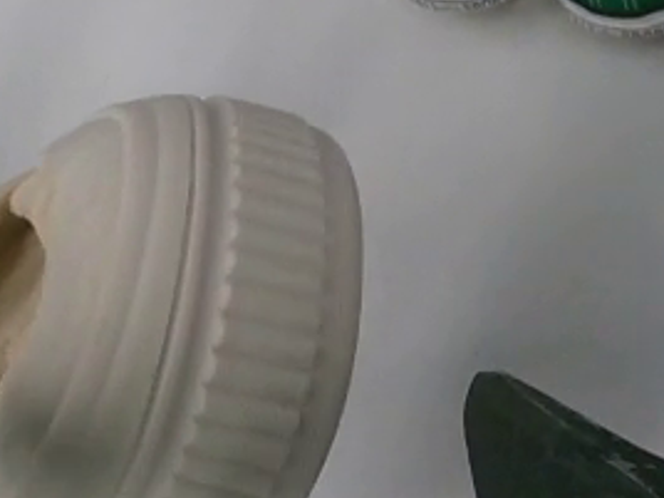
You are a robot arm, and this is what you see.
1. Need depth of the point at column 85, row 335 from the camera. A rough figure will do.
151 mm
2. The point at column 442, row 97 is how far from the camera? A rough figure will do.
431 mm
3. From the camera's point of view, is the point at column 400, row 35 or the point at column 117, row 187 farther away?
the point at column 400, row 35
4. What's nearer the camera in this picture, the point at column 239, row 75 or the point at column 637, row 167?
the point at column 637, row 167
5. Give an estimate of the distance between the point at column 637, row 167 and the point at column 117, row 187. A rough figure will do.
284 mm
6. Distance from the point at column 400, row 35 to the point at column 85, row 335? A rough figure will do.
320 mm
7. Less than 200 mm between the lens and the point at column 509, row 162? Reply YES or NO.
NO
